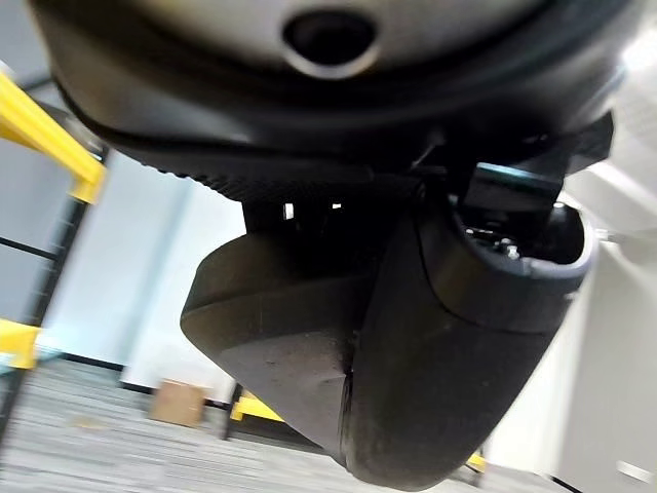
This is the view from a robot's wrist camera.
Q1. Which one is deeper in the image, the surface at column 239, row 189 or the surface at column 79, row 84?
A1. surface at column 239, row 189

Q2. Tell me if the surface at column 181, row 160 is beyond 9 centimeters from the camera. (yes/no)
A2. no

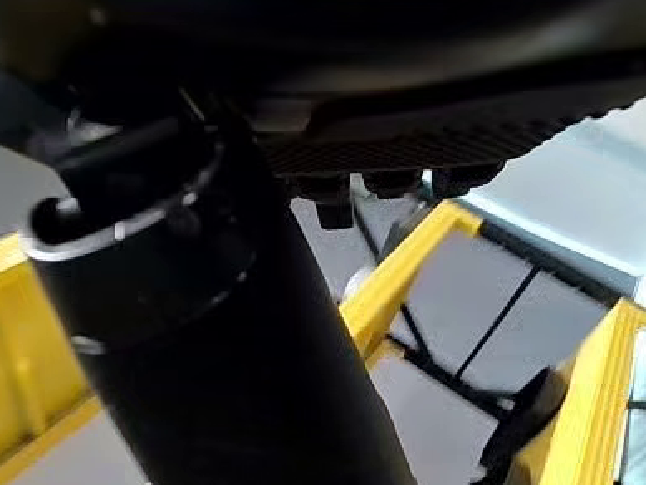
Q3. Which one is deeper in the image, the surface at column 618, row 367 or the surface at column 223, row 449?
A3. surface at column 618, row 367

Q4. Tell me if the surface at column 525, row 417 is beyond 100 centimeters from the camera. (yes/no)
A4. no

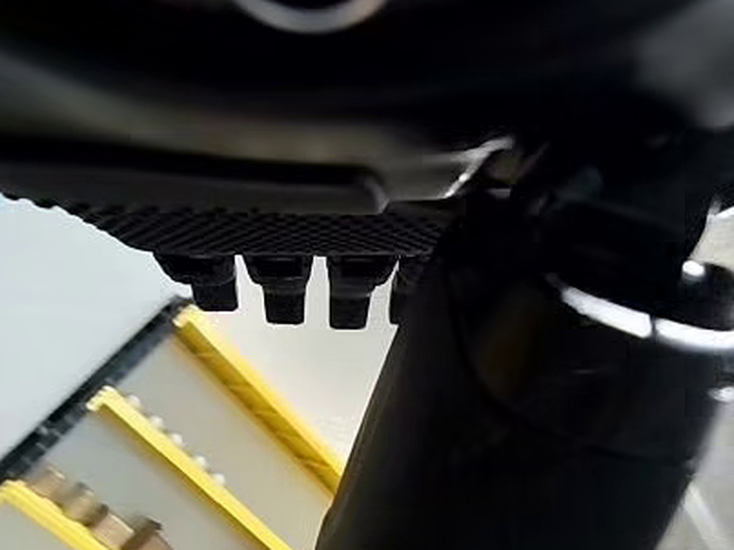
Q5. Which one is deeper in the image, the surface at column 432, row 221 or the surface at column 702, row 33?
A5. surface at column 432, row 221

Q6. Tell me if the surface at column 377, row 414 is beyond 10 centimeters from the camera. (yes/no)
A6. no

